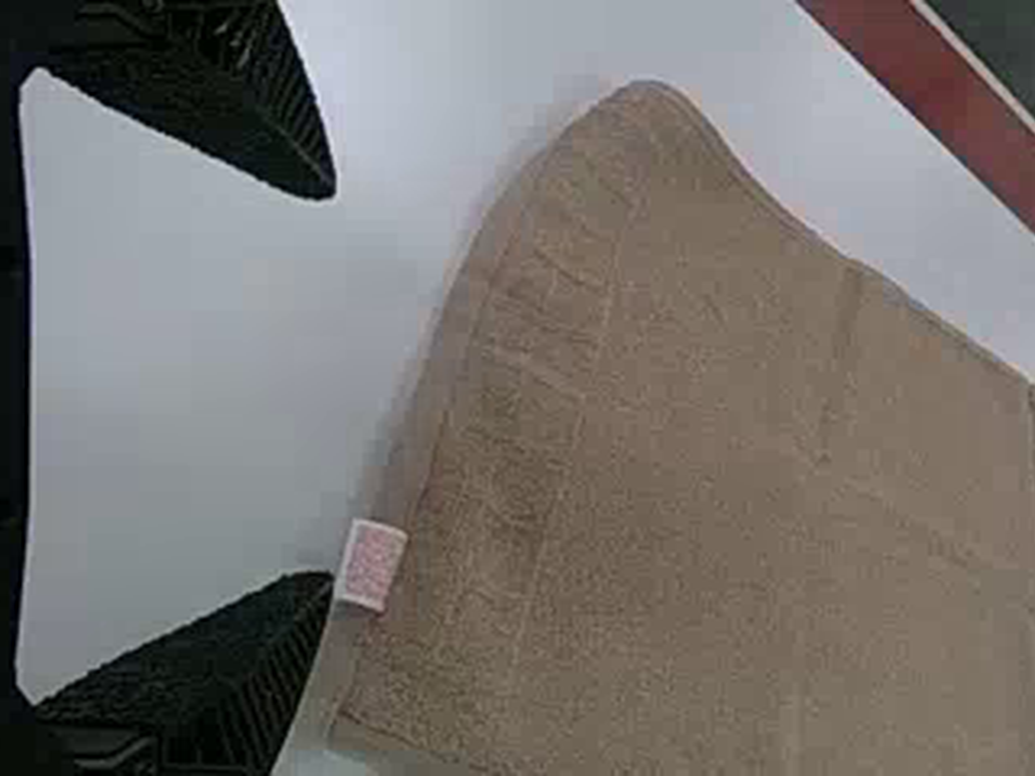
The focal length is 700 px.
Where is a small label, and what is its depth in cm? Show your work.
Pixel: (370, 564)
Opposite edges: (356, 602), (382, 525)
Size in pixels = √((382 − 356)² + (602 − 525)²) = 81 px
Physical size ≈ 2.6 cm
Distance = focal length × physical size ÷ size in pixels = 700 × 2.6 ÷ 81 = 22.5 cm
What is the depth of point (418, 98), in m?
0.315
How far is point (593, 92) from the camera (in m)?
0.378
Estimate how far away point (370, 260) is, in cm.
27.8
